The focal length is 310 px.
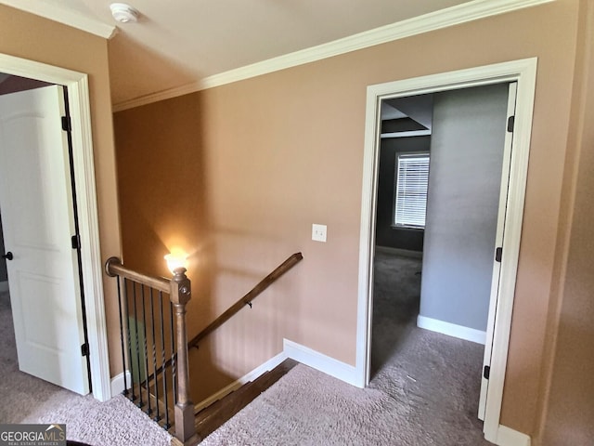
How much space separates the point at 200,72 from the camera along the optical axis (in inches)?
106

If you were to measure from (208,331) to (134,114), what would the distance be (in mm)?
2663

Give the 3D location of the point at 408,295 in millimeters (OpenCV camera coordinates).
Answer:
(1538, 1002, 4242)

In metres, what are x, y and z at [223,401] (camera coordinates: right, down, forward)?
(-0.56, 1.34, 2.32)

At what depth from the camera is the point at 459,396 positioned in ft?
7.13

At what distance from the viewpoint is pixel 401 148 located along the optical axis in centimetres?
637

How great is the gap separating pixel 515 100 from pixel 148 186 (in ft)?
11.9

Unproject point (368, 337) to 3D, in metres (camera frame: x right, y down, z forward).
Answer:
(0.52, 0.83, 2.23)

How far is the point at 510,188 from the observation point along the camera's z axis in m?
1.63

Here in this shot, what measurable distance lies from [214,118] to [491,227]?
2746 millimetres

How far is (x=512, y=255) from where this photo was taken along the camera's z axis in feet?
5.41

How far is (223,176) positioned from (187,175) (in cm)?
54

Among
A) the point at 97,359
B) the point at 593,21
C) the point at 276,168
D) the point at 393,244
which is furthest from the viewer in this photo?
the point at 393,244

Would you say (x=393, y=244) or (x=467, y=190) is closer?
(x=467, y=190)

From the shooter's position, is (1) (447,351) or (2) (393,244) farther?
(2) (393,244)

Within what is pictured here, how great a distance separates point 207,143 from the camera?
301 centimetres

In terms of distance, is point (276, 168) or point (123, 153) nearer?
point (276, 168)

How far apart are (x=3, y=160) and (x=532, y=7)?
3266 mm

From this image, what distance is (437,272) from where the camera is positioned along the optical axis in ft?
10.2

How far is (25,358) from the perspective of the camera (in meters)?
2.32

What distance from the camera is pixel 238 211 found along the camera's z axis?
2.87 m

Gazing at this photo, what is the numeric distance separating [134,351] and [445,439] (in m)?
2.47

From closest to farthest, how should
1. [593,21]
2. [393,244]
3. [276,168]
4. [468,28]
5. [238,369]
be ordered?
[593,21] → [468,28] → [276,168] → [238,369] → [393,244]
